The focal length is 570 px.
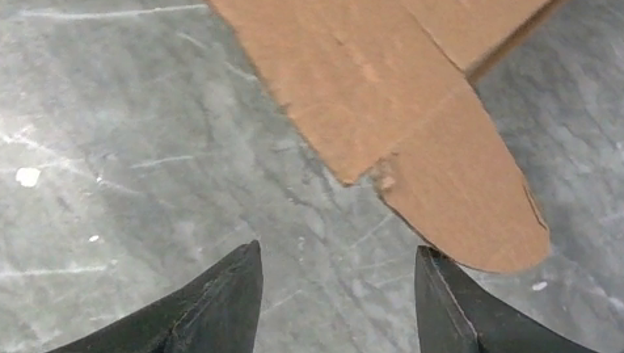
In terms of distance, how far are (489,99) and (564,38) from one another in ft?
0.174

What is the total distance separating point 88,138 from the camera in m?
0.292

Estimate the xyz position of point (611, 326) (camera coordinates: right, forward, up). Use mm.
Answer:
(159, 286, -79)

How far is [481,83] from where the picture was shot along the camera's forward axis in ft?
0.965

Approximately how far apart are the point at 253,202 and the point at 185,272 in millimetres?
48

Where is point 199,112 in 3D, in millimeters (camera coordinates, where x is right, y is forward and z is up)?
(-56, 293, 32)

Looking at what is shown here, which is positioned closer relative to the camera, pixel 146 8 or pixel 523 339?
pixel 523 339

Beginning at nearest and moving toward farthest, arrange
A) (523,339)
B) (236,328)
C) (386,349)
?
(523,339) → (236,328) → (386,349)

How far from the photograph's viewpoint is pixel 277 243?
289 mm

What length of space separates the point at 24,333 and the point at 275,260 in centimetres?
12.7

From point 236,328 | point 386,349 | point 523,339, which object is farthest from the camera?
point 386,349

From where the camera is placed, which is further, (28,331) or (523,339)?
(28,331)

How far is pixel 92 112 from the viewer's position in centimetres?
29.3

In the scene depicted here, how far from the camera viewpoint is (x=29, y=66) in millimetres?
294

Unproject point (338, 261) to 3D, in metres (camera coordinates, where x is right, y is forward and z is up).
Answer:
(0.014, 0.289, -0.043)

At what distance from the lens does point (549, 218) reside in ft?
0.949

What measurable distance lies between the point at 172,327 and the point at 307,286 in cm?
20.1

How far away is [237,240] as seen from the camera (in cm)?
28.9

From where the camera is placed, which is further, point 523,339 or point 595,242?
point 595,242

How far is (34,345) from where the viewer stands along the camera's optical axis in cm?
28.7

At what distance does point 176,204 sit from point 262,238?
0.151ft

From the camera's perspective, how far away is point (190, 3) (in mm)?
296

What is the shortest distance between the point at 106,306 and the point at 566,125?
0.253 m
